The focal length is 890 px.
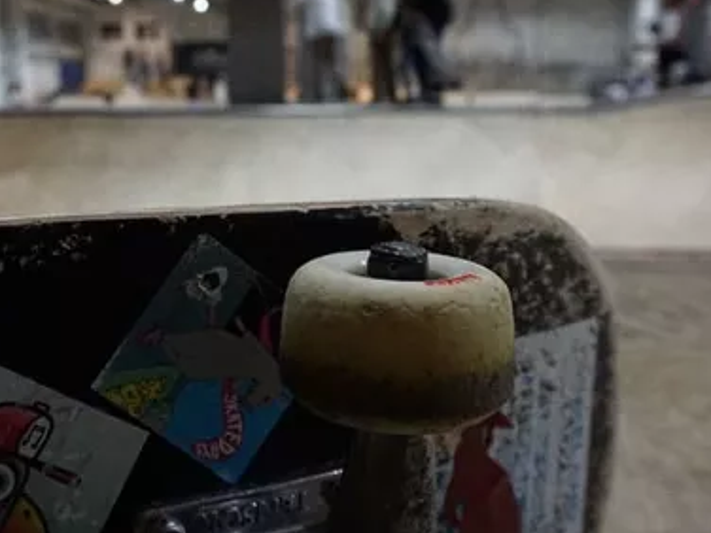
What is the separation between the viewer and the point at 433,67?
7349mm

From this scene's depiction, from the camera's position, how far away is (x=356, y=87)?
1370 cm

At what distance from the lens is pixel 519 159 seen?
468 cm

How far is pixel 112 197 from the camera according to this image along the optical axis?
169 inches

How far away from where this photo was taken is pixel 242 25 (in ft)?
24.3

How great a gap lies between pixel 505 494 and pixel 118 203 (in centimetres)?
341

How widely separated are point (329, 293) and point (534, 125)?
179 inches

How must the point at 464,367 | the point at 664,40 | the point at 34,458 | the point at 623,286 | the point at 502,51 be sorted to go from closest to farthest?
the point at 464,367 → the point at 34,458 → the point at 623,286 → the point at 664,40 → the point at 502,51

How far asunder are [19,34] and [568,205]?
1616cm

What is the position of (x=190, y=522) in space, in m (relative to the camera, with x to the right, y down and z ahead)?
(-0.17, 0.27, 0.91)

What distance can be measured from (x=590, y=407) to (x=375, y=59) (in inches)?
297

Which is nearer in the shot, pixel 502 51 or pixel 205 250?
pixel 205 250

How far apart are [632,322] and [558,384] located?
5.53 ft

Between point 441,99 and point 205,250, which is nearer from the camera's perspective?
point 205,250

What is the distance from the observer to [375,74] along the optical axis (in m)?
8.80

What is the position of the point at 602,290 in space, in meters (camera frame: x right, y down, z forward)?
(0.31, 0.03, 1.19)

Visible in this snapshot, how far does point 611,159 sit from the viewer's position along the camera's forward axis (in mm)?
4755

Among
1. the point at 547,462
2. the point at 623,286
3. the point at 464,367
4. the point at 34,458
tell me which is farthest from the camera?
the point at 623,286

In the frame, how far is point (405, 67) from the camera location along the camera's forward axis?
25.8ft

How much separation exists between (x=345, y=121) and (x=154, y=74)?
13147mm

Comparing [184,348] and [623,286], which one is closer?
[184,348]

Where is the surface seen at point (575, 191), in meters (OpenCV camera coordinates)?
(1.02, -0.35, 4.38)

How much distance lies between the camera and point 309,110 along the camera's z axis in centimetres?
556
